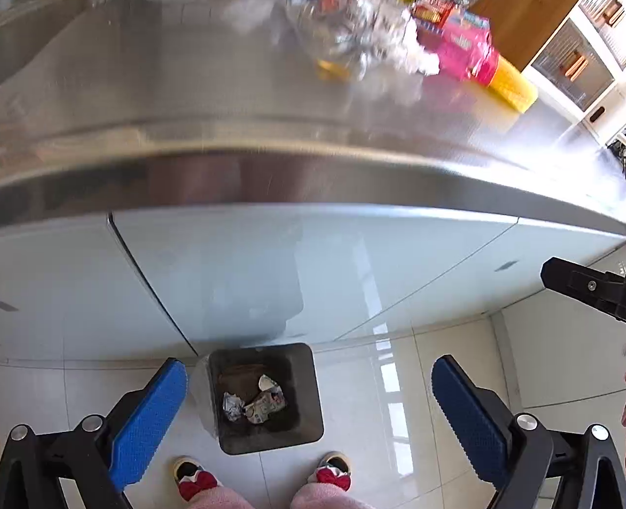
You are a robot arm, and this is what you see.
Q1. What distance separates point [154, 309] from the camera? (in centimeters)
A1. Maybe 32.4 cm.

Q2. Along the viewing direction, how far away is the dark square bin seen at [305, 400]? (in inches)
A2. Roughly 21.6 in.

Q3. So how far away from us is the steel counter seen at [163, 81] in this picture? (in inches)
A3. 4.6 in from the camera.

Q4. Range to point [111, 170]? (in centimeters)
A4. Point [111, 170] sits about 9.8 cm away.

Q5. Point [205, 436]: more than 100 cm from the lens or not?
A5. no

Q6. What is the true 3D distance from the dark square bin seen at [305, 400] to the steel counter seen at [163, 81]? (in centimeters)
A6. Straight line: 57.3 cm.

